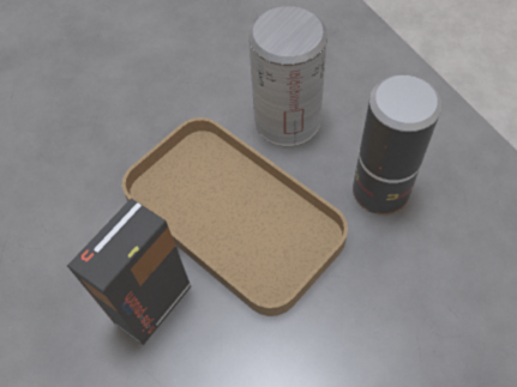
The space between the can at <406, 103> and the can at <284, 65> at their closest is 6.0 cm.
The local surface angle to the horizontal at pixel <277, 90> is 90 degrees.
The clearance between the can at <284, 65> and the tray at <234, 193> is 2.4 cm.
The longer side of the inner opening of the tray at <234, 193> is 19.0 cm.
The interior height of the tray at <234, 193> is 1.7 cm.
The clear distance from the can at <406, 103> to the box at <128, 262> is 16.8 cm.
